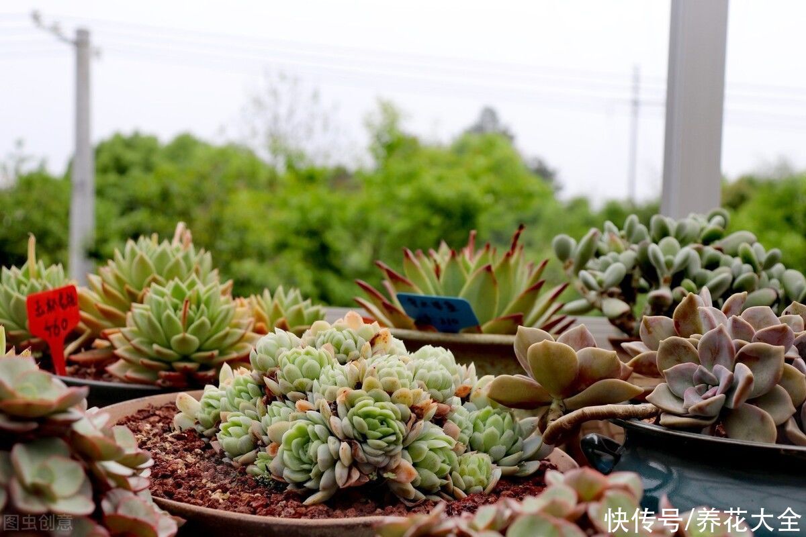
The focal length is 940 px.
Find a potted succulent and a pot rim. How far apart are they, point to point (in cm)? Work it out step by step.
Potted succulent: at (484, 291), depth ≈ 82.2 cm
Pot rim: at (258, 519), depth ≈ 53.6 cm
Offset across the image ≈ 19.7 cm
Depth offset = 82.2 - 53.6 = 28.6 cm
Total distance = sqrt(offset across the image^2 + depth offset^2) = sqrt(19.7^2 + 28.6^2) = 34.7 cm
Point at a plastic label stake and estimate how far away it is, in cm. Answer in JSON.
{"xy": [54, 319], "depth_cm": 83.0}
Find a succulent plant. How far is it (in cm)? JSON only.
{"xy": [358, 416], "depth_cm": 56.9}
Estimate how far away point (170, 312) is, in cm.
81.5
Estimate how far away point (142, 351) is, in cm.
82.7
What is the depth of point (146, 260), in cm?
94.0
